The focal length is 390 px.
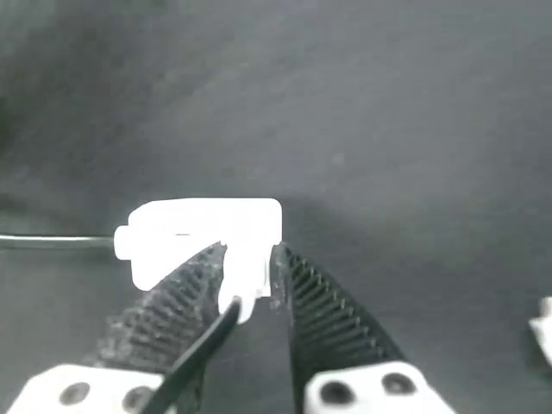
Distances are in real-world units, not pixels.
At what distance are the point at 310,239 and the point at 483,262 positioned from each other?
7.2cm

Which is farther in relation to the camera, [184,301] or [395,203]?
[395,203]

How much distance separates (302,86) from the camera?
0.482 ft

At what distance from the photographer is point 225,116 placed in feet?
0.49

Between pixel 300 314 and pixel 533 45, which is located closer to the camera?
pixel 300 314

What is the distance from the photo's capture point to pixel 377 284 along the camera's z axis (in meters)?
0.16

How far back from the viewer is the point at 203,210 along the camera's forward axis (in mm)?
144

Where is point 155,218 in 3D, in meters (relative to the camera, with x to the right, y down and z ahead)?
(-0.043, 0.006, 0.146)

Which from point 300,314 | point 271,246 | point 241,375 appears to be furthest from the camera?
point 241,375

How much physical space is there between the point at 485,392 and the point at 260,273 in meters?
0.12

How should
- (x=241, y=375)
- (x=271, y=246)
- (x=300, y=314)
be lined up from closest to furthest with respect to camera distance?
(x=300, y=314)
(x=271, y=246)
(x=241, y=375)

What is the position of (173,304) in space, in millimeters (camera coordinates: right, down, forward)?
(-25, 26, 100)

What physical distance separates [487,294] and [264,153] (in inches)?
4.34

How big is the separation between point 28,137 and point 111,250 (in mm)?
53

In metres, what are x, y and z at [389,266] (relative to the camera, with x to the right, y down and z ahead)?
(0.049, 0.027, 0.161)

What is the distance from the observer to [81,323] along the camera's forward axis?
0.17 m

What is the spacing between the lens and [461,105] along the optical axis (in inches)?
5.84

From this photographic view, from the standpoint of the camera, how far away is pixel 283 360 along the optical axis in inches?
6.69

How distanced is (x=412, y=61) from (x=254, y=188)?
7.6 cm

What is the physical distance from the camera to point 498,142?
151 millimetres

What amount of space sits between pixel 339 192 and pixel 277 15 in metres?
0.07

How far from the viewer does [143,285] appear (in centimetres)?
14.7

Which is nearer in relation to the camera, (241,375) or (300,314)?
(300,314)
